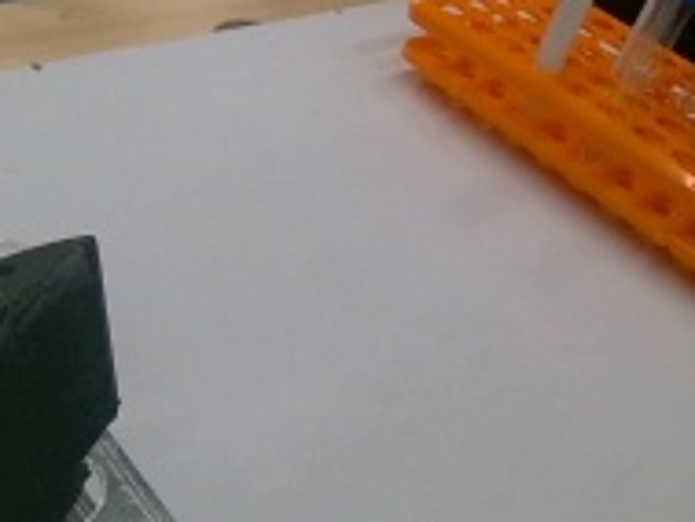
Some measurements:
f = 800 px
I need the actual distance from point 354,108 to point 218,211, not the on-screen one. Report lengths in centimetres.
12.0
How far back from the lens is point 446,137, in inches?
16.6
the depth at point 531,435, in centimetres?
27.8
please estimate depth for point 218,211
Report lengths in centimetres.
33.7
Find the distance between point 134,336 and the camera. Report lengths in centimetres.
27.7
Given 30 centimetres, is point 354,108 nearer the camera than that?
Nope
